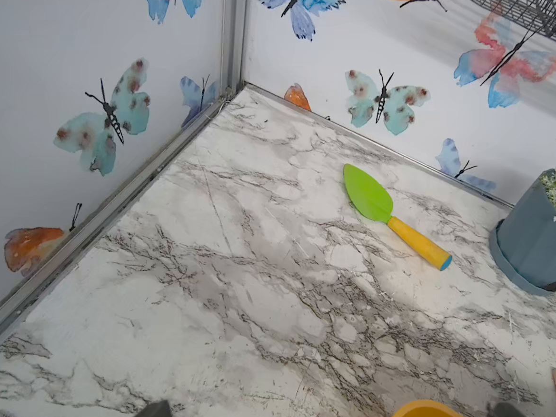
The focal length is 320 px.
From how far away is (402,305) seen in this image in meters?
0.379

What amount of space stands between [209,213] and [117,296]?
0.434 ft

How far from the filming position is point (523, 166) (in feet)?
1.731

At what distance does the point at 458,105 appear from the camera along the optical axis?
518mm

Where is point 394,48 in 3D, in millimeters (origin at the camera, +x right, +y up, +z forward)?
(190, 237, 510)

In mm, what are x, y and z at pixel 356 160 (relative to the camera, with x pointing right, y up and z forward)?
(136, 74, 536)

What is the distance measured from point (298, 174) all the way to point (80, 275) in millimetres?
291

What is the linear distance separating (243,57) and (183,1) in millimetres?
160

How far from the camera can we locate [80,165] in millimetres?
408

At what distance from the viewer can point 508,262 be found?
1.403 feet

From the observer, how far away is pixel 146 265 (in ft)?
1.190

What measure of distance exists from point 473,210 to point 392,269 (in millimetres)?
224

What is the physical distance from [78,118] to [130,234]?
0.126 metres

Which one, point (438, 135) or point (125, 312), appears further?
point (438, 135)

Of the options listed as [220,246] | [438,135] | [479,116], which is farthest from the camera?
[438,135]

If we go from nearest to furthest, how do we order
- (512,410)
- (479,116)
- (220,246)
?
1. (512,410)
2. (220,246)
3. (479,116)

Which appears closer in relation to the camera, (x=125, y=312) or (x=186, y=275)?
(x=125, y=312)

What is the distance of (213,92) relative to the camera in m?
0.627

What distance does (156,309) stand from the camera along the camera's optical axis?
33.5 centimetres

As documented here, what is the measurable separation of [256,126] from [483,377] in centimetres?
46.2

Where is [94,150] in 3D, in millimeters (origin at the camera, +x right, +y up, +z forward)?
(-211, 62, 420)

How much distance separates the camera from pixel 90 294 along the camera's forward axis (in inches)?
13.25

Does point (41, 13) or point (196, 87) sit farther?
point (196, 87)
